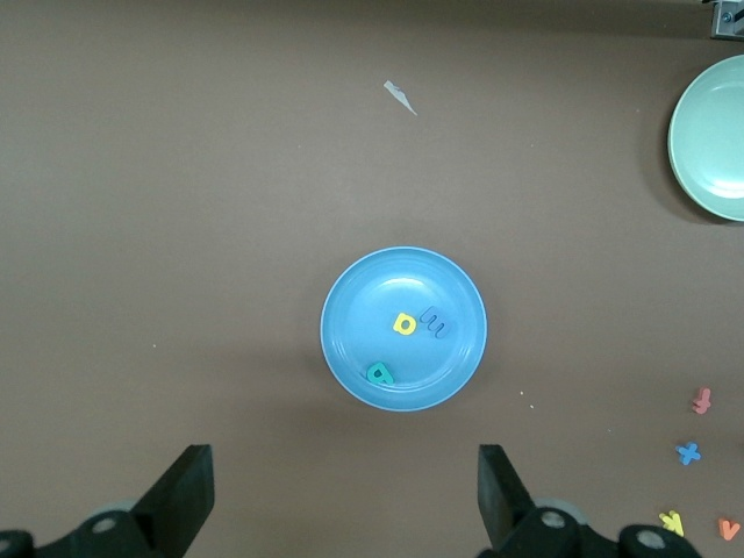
What is the distance that the fingertips are from the blue plate at pixel (349, 292), in centimetres? Tell me briefly.

From the fingertips, the distance to the blue plate at pixel (349, 292) comes to 38.4 centimeters.

